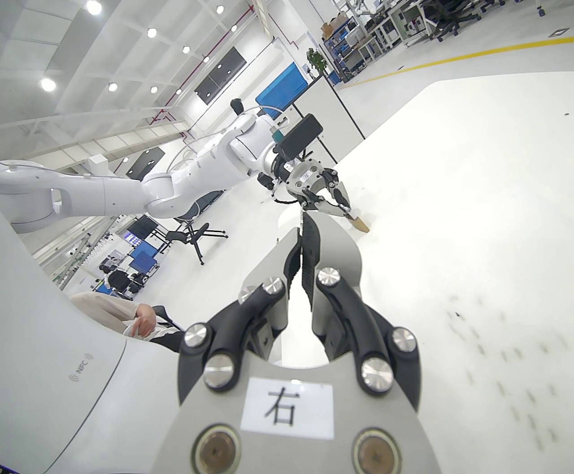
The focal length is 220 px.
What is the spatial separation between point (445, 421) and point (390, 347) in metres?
0.162

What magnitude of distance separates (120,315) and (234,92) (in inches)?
235.89

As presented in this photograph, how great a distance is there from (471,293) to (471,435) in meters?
0.113

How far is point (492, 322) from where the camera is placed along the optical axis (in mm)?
170

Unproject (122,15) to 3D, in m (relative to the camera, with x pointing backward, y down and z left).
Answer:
(-2.924, -3.309, 2.601)

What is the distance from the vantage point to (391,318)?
237mm

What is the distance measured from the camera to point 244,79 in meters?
5.401

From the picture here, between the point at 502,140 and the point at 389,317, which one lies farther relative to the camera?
the point at 502,140

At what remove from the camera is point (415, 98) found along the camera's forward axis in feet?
1.836

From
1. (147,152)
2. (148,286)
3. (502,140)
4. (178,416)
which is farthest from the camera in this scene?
(147,152)

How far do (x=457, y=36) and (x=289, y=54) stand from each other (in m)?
3.928

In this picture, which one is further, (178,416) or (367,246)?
(367,246)

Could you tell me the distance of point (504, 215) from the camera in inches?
8.52

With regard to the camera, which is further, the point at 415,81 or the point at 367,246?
the point at 415,81

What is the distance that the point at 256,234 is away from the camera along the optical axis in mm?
2929

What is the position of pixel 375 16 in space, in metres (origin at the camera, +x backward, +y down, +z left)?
(-4.236, -4.472, -1.794)

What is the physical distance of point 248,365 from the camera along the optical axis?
0.061 metres

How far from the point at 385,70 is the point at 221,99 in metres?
3.918

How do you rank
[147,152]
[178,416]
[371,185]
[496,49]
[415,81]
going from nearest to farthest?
[178,416], [371,185], [496,49], [415,81], [147,152]

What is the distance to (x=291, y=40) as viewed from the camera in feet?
17.259

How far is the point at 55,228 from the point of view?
13.900 feet

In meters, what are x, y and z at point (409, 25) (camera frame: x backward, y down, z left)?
(-3.719, -3.771, -2.224)

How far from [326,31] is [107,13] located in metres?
4.240
